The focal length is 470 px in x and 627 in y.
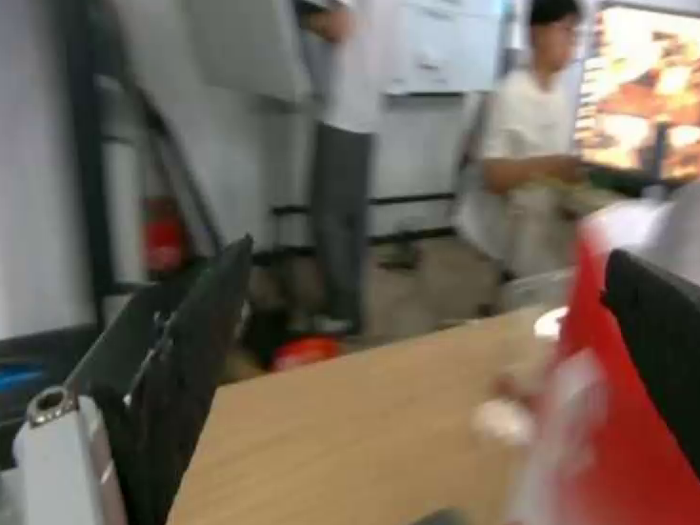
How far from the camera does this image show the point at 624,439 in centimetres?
23.9

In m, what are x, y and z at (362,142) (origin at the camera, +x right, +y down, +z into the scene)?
(0.063, -0.425, 2.193)

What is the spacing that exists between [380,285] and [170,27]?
155.1cm

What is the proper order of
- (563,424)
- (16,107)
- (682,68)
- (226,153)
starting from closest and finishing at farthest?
(563,424) → (16,107) → (682,68) → (226,153)

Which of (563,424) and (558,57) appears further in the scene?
(558,57)

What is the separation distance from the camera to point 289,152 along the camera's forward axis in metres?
2.917

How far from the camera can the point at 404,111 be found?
3.205m

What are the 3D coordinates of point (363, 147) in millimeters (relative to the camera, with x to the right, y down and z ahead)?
(68, -410, 2206)

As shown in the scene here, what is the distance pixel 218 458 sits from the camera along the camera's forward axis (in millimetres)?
541

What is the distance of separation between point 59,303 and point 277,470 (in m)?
0.484

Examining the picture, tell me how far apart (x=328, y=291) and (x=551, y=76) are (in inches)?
50.95

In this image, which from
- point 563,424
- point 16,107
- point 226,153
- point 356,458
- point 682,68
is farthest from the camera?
point 226,153

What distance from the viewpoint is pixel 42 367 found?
500 mm

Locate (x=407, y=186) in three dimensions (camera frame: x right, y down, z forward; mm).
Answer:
(424, -419, 3381)

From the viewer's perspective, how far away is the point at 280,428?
23.21 inches

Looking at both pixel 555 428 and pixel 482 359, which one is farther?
pixel 482 359

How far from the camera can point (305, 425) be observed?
0.596m

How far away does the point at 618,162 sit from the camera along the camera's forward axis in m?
1.349

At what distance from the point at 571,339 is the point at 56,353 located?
0.512 meters

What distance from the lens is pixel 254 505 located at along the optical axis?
49.5cm

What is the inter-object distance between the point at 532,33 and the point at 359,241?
107.1cm

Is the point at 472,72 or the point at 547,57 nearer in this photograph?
the point at 547,57

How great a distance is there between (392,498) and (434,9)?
2976 millimetres
